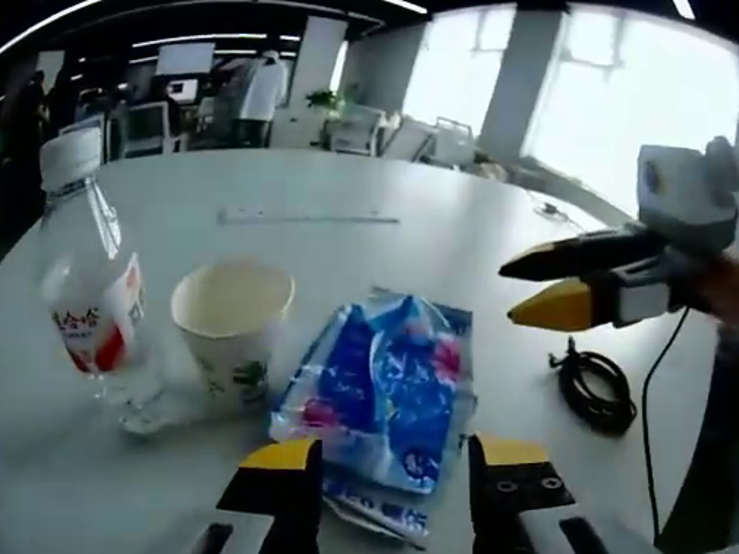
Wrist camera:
**What depth would a depth sensor at the camera report for the white paper cup at (232, 323)?**
19.2 cm

**Which is closer: the long white strip at (305, 216), the white table at (373, 263)?**
The white table

**am i right that the blue snack packet at (379, 387) is further from camera than pixel (600, 216)**
No

**Which is farther away in this picture, pixel (417, 135) or pixel (314, 205)?**
Pixel (417, 135)

**Estimate, in the real 3D scene, the distance from the long white strip at (305, 216) to the white table at (373, 263).**
15.8 cm

**distance camera pixel (607, 348)**
33.3 cm

**Now determine: pixel (384, 164) or pixel (251, 107), which is farther from the camera?**
Pixel (251, 107)

